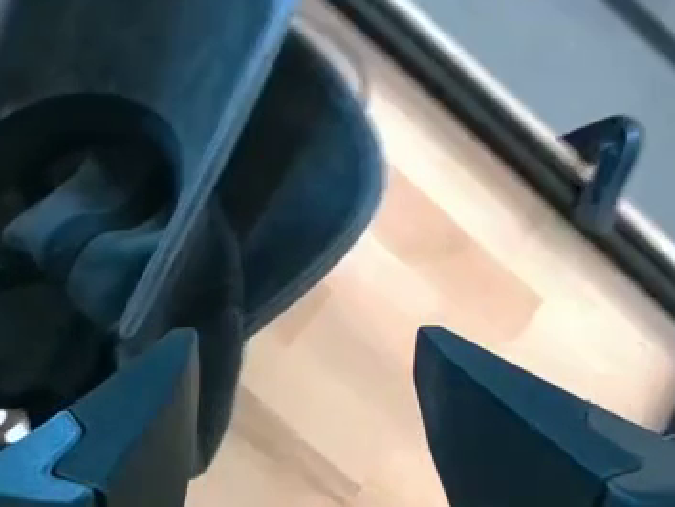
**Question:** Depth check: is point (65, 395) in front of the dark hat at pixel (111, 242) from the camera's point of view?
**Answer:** No.

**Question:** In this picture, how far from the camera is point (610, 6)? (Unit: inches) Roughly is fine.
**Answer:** Approximately 64 inches.

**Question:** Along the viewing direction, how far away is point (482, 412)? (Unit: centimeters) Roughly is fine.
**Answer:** Approximately 8 centimeters.

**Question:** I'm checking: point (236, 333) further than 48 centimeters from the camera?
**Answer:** No.

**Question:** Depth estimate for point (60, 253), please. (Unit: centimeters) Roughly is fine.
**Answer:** Approximately 24 centimeters.

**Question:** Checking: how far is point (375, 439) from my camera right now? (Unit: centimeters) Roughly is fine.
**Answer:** Approximately 37 centimeters.

